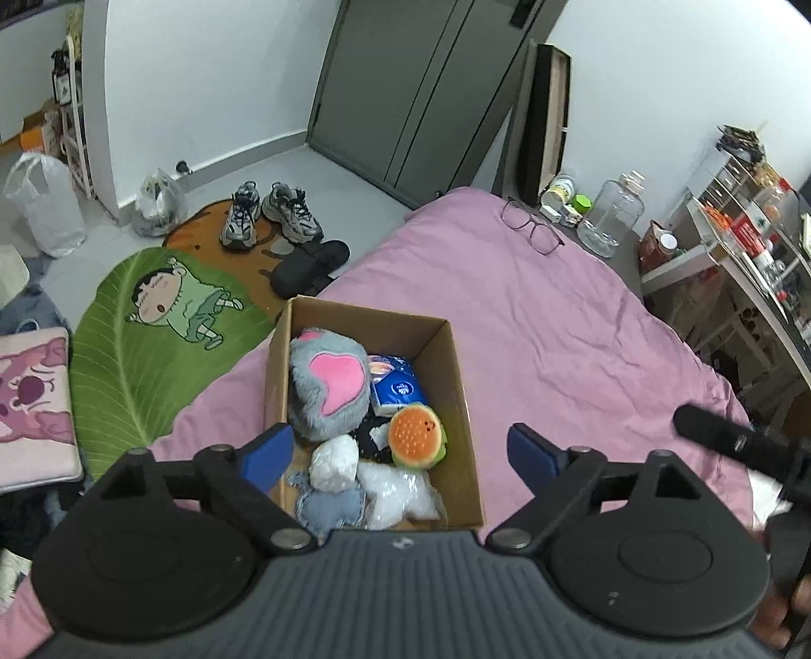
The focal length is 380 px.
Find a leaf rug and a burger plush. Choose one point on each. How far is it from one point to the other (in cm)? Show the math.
Leaf rug: pixel (132, 355), depth ≈ 75.8 cm
Burger plush: pixel (416, 435), depth ≈ 32.8 cm
Offset across the image ≈ 67.7 cm
Depth offset = 75.8 - 32.8 = 43.0 cm
Straight-line distance = sqrt(offset across the image^2 + depth offset^2) = sqrt(67.7^2 + 43.0^2) = 80.2 cm
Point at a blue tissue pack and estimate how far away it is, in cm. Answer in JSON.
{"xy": [398, 388], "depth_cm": 36.8}
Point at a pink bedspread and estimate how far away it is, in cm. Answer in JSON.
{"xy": [532, 330], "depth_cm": 53.8}
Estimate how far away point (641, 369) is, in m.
0.57
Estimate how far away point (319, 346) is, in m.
0.32
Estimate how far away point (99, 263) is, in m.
0.85
